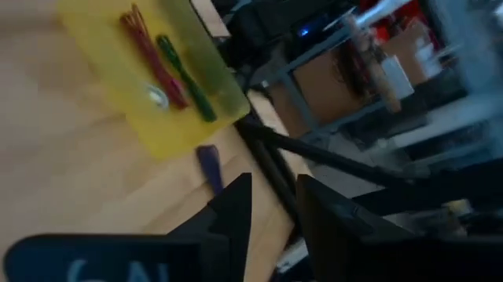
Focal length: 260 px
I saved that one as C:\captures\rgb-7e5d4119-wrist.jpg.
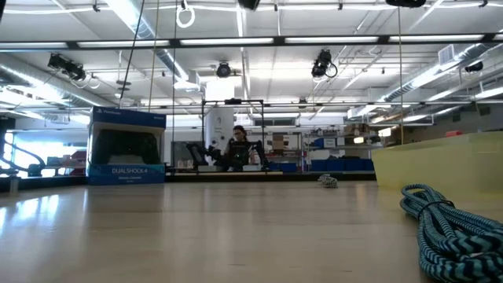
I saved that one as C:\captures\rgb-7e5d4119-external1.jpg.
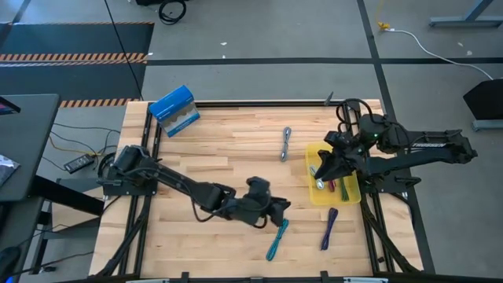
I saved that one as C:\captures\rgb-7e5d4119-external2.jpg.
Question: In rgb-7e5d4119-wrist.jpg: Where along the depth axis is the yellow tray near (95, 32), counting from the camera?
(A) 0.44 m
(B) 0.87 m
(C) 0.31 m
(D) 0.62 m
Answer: (C)

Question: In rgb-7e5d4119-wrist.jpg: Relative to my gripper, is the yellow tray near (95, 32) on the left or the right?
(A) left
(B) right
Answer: (A)

